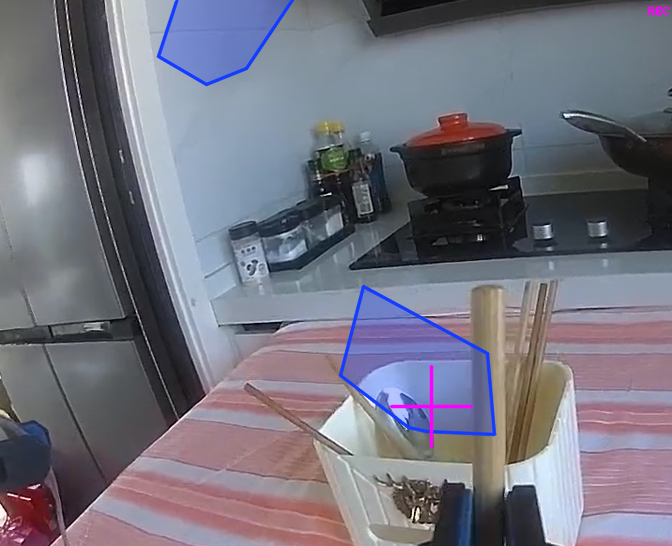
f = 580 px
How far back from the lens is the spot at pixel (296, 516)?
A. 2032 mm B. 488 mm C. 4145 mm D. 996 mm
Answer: B
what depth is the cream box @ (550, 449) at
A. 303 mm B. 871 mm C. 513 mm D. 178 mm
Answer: A
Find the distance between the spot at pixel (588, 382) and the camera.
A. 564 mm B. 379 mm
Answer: A
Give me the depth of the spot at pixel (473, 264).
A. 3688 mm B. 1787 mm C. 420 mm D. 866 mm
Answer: D
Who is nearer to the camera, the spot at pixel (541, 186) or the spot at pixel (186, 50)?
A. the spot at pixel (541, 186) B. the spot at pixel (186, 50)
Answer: B
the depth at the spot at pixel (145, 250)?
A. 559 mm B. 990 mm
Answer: B
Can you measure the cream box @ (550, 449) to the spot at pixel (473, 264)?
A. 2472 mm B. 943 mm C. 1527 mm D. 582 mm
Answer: D
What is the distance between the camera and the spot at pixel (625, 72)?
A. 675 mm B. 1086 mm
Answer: B
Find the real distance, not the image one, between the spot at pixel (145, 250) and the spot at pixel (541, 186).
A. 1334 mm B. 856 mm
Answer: B
